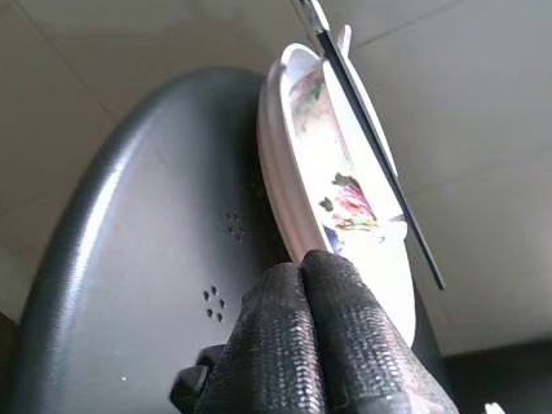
<question>Estimate how far from the lens the spot at pixel (371,208) is. (Unit: m)</question>
<answer>0.309 meters</answer>
<question>What's the camera's distance to the spot at pixel (456,18)? (Unit: m)</question>
<answer>0.466 meters</answer>
<question>Is the camera closer to the spot at pixel (208,176) than to the spot at pixel (413,36)? (Y/N)</question>
<answer>Y</answer>
<question>Can you tell how far the spot at pixel (486,183) is from the camera? (Unit: m)</question>
<answer>0.587 meters</answer>
<question>Work out how far the spot at pixel (322,337) is from the camera's viewpoint. (Unit: m)</question>
<answer>0.068 meters</answer>
